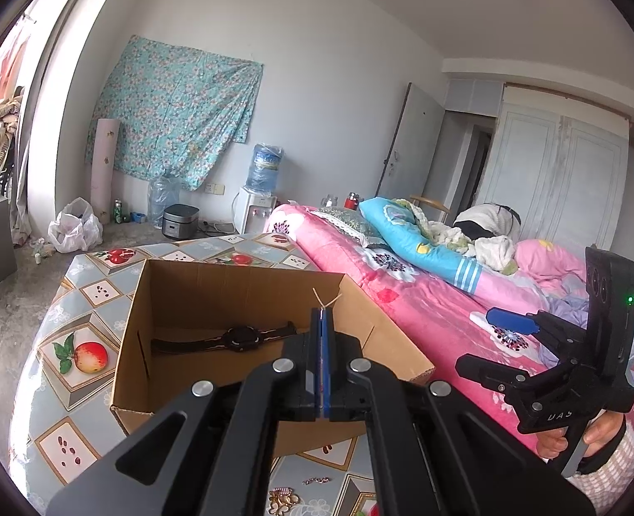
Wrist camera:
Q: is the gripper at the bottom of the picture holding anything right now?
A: no, nothing that i can see
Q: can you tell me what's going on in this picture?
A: a black gripper is pointed at an open cardboard box with a watch in it on a patterned surface, with a pink bed and a second hand-held gripper to the right.
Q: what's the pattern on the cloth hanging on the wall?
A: it's a teal cloth covered in a small floral print.
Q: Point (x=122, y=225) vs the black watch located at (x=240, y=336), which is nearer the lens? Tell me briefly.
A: Going with the black watch located at (x=240, y=336).
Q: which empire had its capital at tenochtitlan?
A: the aztec empire
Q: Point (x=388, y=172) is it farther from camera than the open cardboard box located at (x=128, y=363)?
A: Yes
